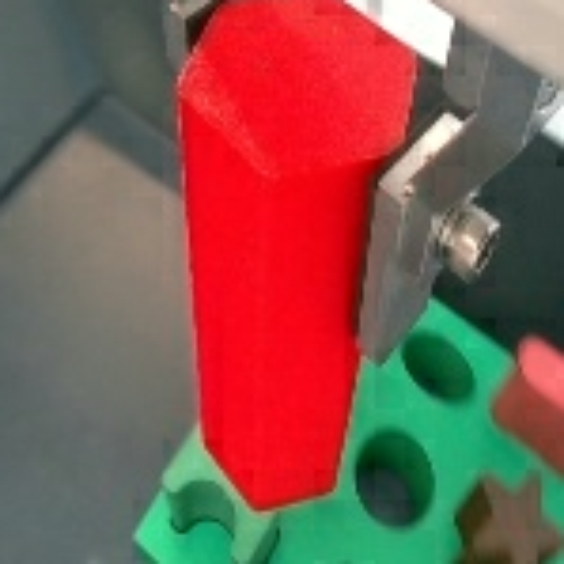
From the lens, pixel (35,467) is about 418 millimeters away.
From the lens, pixel (5,164) is about 527 millimeters away.
From the lens, pixel (350,274) is about 133 millimeters away.
From the lens, pixel (111,463) is about 423 millimeters away.
